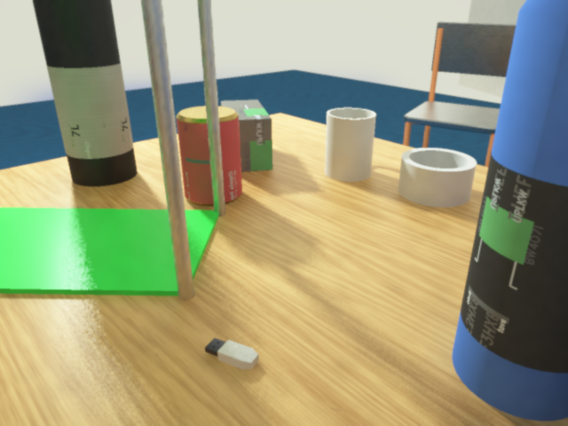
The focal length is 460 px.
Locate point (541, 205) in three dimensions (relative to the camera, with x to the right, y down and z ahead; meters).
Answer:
(0.133, -0.004, 0.229)

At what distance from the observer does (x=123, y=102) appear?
0.624m

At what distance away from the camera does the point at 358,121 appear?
610 mm

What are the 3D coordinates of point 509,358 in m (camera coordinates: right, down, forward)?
(0.136, 0.088, 0.269)

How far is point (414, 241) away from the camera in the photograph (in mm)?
487

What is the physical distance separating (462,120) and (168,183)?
193.3cm

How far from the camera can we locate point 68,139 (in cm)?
61.3

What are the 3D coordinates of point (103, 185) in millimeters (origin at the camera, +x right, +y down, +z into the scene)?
(-245, -38, 635)

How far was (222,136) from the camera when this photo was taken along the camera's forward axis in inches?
21.17

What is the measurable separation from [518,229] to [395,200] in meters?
0.347

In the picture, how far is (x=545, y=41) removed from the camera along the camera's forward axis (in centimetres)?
20.9

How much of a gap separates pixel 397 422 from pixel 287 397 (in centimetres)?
7.1

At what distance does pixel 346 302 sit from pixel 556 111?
0.232m

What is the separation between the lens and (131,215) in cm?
54.0

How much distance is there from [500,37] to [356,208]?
1.975m

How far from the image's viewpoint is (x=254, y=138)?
665 mm

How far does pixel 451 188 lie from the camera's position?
556mm
